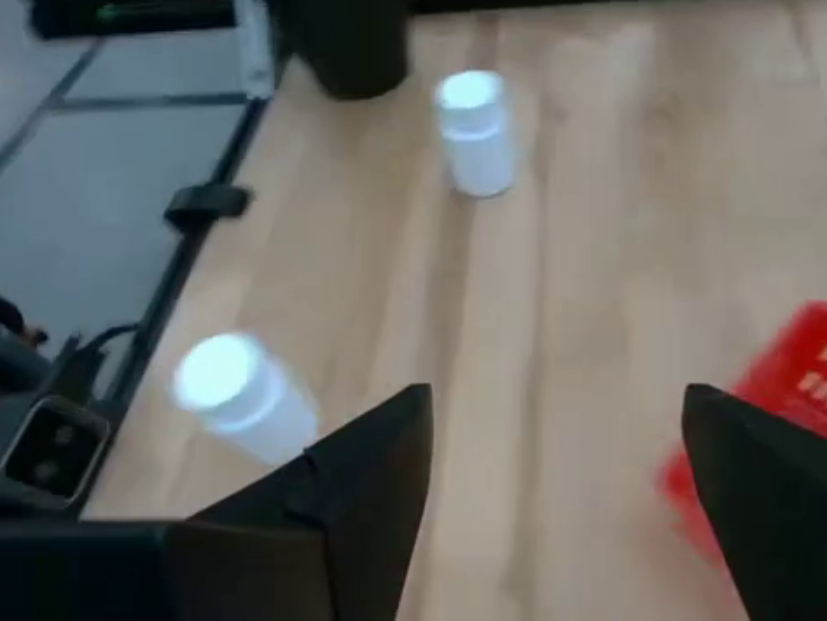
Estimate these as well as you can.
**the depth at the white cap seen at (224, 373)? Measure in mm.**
The white cap seen at (224, 373) sits about 235 mm away.

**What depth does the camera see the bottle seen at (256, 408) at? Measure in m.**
Looks like 0.24 m.

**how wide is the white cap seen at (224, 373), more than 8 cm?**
no

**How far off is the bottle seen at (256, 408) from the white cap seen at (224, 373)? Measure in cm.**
Roughly 2 cm in a straight line.

